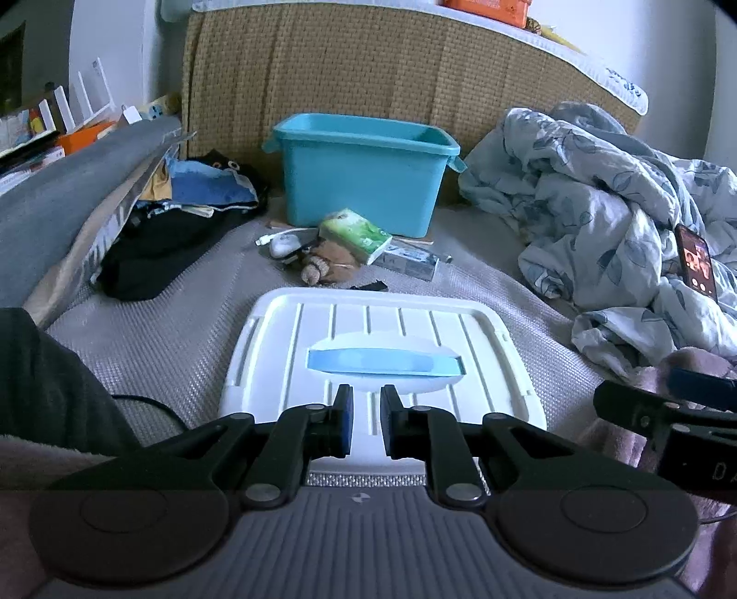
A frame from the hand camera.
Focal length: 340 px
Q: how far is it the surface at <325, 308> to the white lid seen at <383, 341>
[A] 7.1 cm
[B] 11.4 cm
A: A
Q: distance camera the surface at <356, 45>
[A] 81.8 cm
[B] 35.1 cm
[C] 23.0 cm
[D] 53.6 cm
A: D
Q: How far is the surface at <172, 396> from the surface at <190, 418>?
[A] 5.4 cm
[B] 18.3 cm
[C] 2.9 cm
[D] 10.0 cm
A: C
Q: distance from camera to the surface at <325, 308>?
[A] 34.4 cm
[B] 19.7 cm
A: A
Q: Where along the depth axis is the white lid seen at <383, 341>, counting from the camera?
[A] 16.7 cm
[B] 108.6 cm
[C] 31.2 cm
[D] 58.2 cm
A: C
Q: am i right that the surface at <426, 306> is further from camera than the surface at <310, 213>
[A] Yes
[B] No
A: B
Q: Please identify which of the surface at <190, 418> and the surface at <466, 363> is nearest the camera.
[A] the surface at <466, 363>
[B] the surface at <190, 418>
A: B
